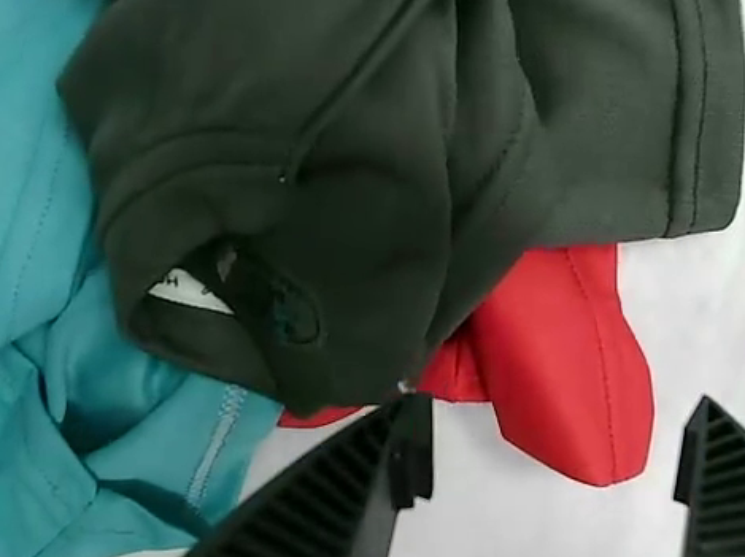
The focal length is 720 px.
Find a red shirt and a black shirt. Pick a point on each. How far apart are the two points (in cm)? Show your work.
Red shirt: pixel (563, 364), depth ≈ 18.9 cm
Black shirt: pixel (437, 140), depth ≈ 14.9 cm
Gap across the image ≈ 5.8 cm
Depth gap = 18.9 − 14.9 = 4.0 cm
Straight-line distance = √(gap across the image² + depth gap²) = √(5.8² + 4.0²) = 7.0 cm
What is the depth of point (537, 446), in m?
0.196
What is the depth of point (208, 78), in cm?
14.0
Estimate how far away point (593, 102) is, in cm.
17.7
